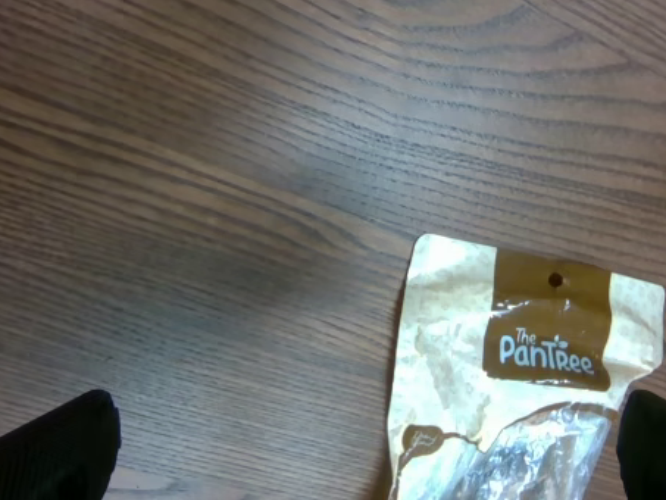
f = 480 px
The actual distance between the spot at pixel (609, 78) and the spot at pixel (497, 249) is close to 10.3 centimeters.
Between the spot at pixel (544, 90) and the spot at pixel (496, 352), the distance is 13.6 centimeters.
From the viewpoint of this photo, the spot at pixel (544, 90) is 23.0 centimeters away.
